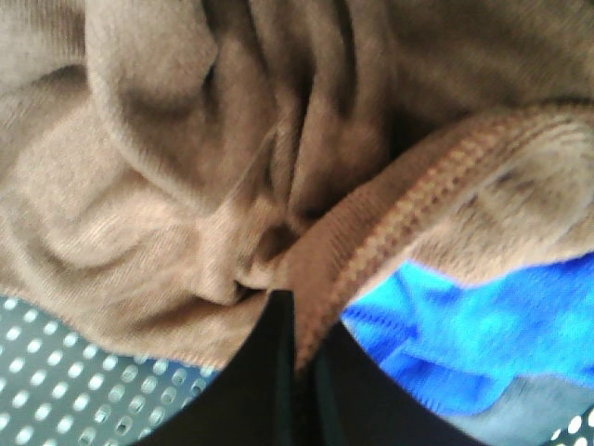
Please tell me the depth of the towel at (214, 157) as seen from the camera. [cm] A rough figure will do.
13 cm.
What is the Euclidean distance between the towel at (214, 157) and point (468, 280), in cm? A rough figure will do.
It comes to 8 cm.
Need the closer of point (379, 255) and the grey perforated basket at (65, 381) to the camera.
Point (379, 255) sits closer.
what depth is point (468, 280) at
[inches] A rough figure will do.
5 in.
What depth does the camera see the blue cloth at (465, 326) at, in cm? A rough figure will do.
Roughly 17 cm.
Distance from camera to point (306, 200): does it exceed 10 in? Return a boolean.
false
